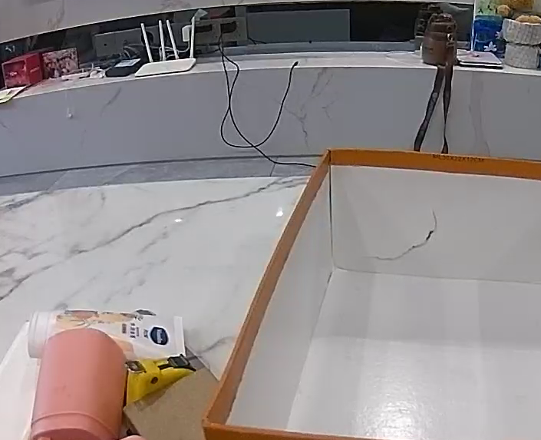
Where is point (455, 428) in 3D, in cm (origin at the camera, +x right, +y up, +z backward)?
(11.1, -12.6, -32.1)

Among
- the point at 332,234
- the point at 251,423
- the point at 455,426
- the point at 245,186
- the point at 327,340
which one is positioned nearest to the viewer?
the point at 251,423

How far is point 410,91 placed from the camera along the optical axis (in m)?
1.72

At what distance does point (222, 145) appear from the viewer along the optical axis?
1882mm

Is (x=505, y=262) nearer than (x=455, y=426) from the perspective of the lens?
No

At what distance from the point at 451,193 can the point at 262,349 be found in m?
0.24

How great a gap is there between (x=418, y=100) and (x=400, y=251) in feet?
4.48

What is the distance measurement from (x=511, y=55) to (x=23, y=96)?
5.453ft

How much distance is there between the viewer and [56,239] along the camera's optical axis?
2.015 ft

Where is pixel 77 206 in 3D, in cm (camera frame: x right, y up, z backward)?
(-23.9, 2.2, -68.4)

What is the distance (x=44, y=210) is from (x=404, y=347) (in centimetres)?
49.6

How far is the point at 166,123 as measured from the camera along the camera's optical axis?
1.88 metres

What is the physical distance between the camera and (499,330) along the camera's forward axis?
0.40 meters

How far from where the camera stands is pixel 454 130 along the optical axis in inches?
68.59

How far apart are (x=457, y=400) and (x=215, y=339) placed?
0.18 meters

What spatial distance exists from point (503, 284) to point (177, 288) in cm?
27.9

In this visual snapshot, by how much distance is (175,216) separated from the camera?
2.053ft

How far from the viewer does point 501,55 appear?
5.902ft

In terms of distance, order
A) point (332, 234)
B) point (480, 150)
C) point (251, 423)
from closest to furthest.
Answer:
1. point (251, 423)
2. point (332, 234)
3. point (480, 150)

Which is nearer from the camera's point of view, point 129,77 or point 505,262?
point 505,262

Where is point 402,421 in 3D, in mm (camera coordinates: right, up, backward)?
(80, -124, -332)

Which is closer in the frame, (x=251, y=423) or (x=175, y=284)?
(x=251, y=423)

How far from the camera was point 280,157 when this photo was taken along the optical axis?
6.080ft
